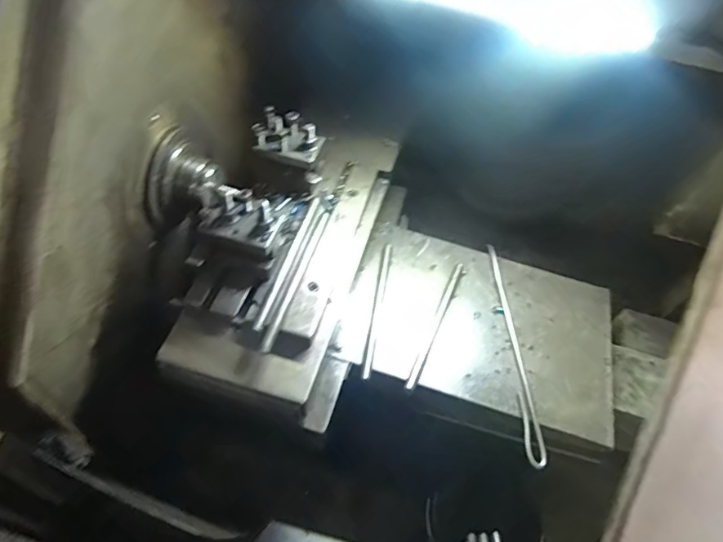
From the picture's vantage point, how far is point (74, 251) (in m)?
0.59

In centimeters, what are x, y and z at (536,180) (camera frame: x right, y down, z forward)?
(41.0, -21.2, 118.0)

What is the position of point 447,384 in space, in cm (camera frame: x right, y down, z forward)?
(12.6, 16.7, 73.7)

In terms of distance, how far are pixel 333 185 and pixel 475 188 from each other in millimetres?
463

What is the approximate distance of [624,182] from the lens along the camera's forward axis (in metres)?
1.14

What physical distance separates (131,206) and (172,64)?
0.669ft

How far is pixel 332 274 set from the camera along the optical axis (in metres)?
0.74

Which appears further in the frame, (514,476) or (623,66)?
(623,66)

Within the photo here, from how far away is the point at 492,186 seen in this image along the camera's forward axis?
118.7cm

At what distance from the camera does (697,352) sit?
0.28 meters

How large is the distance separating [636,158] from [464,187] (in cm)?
37.8

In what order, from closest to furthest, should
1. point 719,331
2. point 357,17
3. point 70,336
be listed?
point 719,331 < point 70,336 < point 357,17

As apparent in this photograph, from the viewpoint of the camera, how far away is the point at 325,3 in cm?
82.2

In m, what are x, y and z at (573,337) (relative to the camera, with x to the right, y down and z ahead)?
(0.345, 0.108, 0.819)

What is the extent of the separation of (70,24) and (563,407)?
2.503 feet

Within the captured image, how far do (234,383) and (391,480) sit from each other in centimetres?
34.9

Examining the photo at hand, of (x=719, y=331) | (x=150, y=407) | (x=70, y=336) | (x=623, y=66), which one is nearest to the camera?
(x=719, y=331)

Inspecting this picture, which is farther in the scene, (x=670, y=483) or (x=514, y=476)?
(x=514, y=476)

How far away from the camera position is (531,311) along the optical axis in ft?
2.76

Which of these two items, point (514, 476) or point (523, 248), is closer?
point (514, 476)

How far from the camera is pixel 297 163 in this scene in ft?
2.53

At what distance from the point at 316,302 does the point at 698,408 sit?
48.3 cm

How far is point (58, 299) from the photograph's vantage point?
0.58 meters
